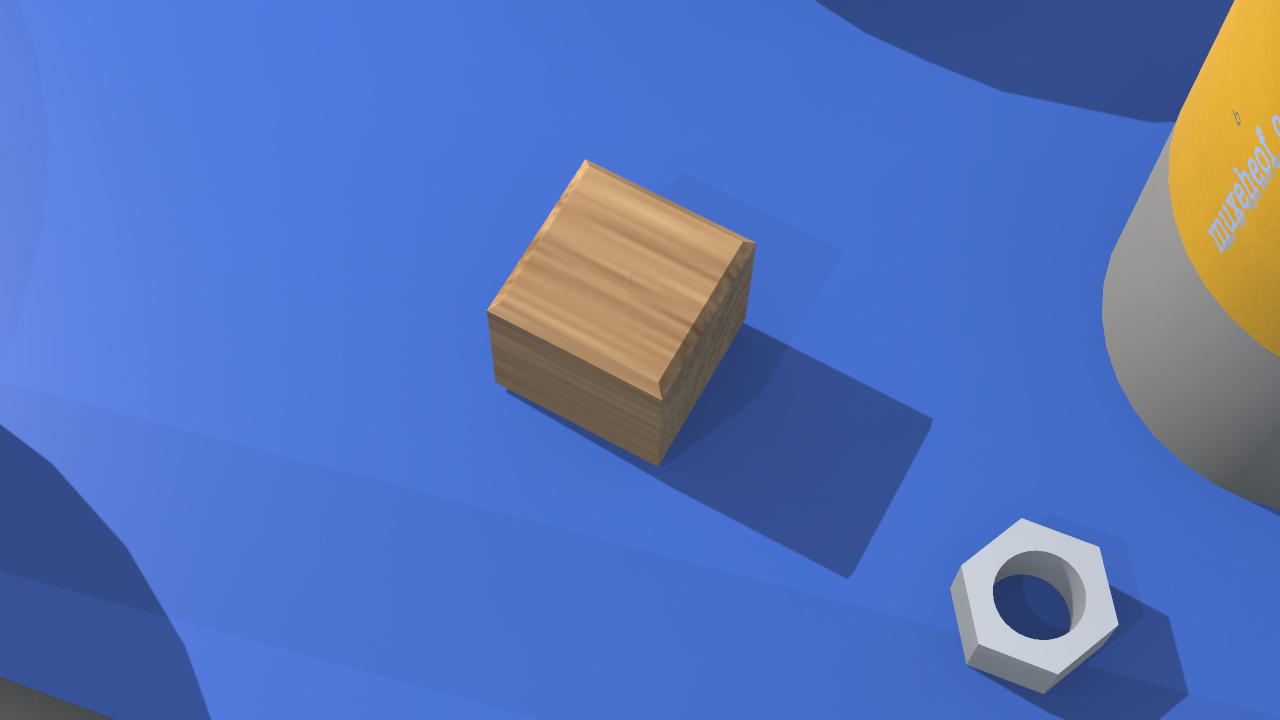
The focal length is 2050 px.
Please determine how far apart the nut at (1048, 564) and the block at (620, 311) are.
0.069 metres.
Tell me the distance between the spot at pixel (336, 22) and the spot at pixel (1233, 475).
0.153 metres.
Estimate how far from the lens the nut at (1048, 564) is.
0.283 metres.
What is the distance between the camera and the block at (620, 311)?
0.275 metres.
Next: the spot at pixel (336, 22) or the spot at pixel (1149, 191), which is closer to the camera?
The spot at pixel (1149, 191).
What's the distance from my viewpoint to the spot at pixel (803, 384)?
0.300 metres.
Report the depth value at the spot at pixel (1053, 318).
0.305 metres.
